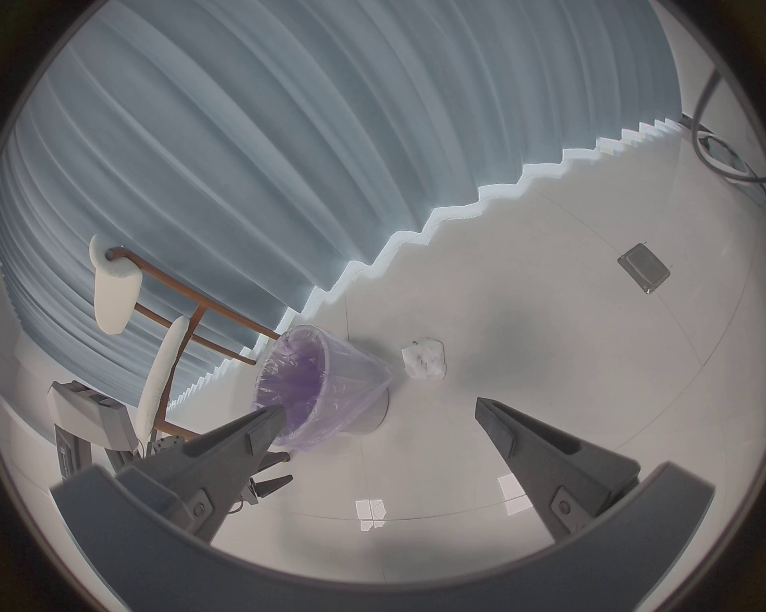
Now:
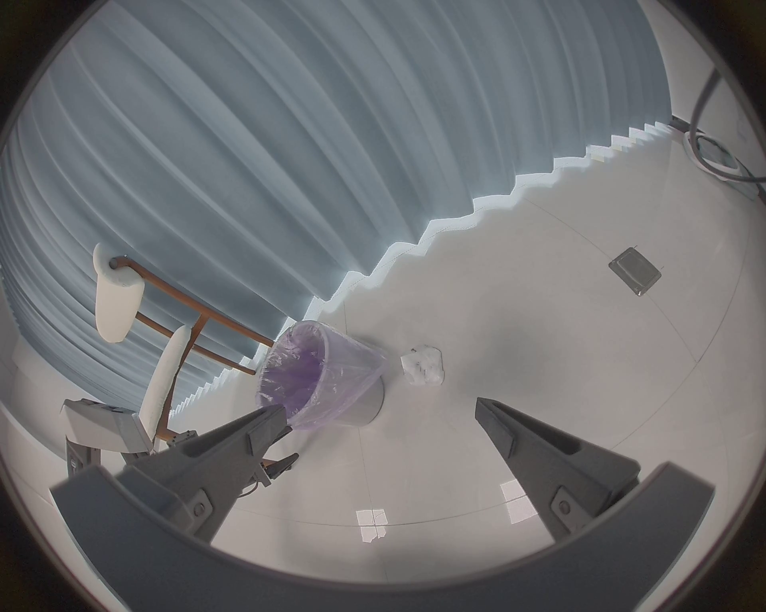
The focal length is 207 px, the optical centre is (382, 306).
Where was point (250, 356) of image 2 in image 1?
[250, 347]
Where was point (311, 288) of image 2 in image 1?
[312, 278]
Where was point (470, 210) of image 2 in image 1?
[476, 199]
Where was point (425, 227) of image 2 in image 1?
[429, 215]
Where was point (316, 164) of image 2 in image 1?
[316, 150]
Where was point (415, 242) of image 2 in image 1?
[419, 230]
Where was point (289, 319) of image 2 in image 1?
[289, 310]
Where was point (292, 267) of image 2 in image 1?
[292, 256]
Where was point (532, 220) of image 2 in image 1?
[538, 211]
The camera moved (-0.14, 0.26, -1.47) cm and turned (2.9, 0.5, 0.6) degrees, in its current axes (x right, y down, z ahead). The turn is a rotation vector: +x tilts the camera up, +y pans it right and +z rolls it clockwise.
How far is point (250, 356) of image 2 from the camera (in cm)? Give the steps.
Same point in image 1: (250, 347)
Lens distortion: too large to triangulate
Estimated depth ~ 94.1 cm
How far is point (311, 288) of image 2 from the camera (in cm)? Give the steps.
Same point in image 1: (312, 278)
Lens distortion: small
Without the rotation = (312, 278) rotated by (-2.9, -0.5, -0.6) degrees = (310, 289)
Disparity in x = 310 - 311 = -1 px, too small to triangulate
Estimated depth ~ 77.6 cm
